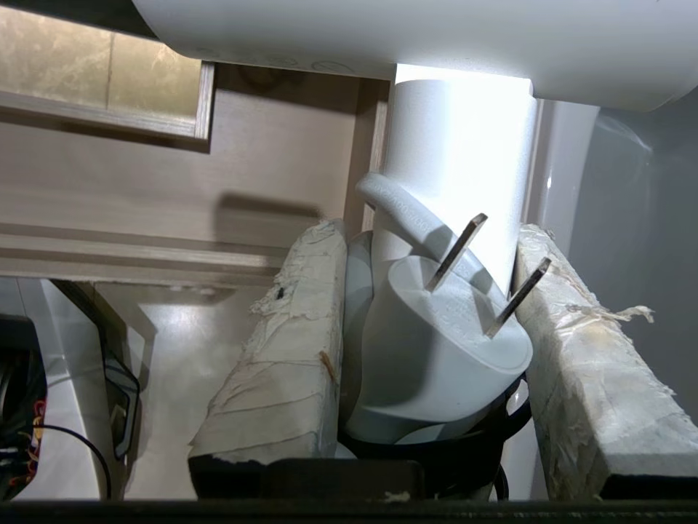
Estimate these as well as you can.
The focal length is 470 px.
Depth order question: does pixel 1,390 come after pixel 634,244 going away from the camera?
No.

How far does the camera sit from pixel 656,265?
1.029 metres.

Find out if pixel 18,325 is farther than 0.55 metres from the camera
Yes.

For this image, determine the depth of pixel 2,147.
0.698 metres.

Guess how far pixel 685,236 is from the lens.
0.962 metres.

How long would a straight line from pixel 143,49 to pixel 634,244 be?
1.139 metres.

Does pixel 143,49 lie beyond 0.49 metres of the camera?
Yes.

